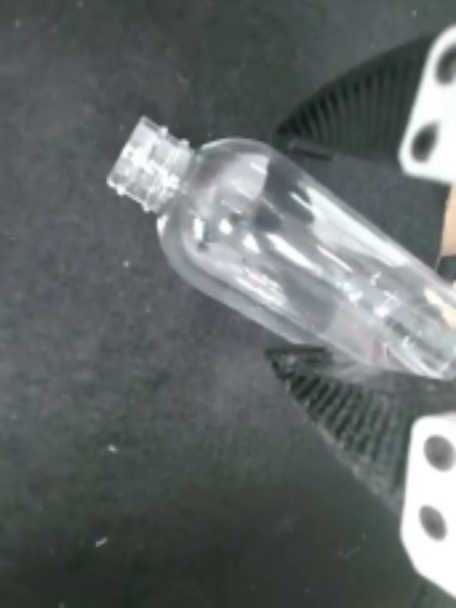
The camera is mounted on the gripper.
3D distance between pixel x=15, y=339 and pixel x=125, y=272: 3 cm
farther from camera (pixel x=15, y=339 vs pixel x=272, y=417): Pixel x=272, y=417
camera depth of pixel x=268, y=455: 14 cm
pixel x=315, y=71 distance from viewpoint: 14 cm
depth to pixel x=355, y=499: 16 cm
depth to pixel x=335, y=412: 10 cm
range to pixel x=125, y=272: 12 cm
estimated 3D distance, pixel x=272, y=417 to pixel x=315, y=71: 11 cm
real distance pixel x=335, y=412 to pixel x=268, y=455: 5 cm
